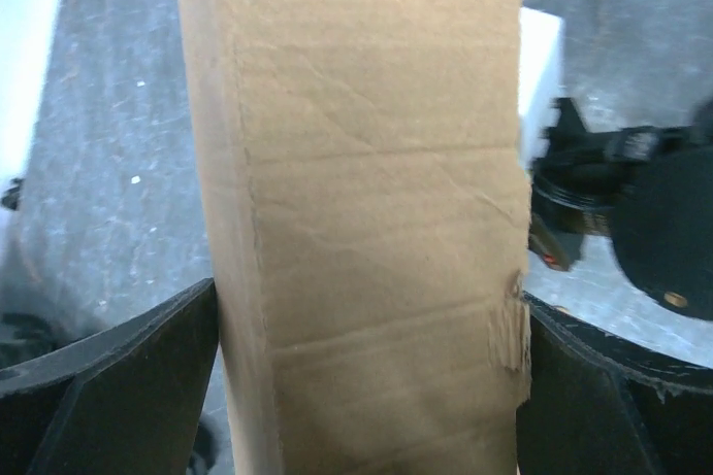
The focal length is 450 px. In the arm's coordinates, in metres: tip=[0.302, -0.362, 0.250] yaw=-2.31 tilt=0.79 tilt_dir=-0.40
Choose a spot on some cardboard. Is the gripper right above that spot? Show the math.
Cardboard: at (352, 75)
Where the gripper would land: (352, 284)
Gap right in the image ≈ 0.017 m
Gap up in the image ≈ 0.057 m
Image right, in the arm's axes = (cos(yaw), sin(yaw)) = (cos(-2.31), sin(-2.31)) = (-0.674, -0.739)
Image up, in the arm's axes = (-sin(yaw), cos(yaw)) = (0.739, -0.674)
Move = gap right × image right + gap up × image up = 0.017 × (-0.674, -0.739) + 0.057 × (0.739, -0.674) = (0.031, -0.051) m
New position = tip + move = (0.302, -0.362) + (0.031, -0.051) = (0.333, -0.413) m
Distance to move = √(0.031² + (-0.051)²) = 0.060 m
Lined up (within 0.02 m)? 0.060 ≥ 0.02, so no
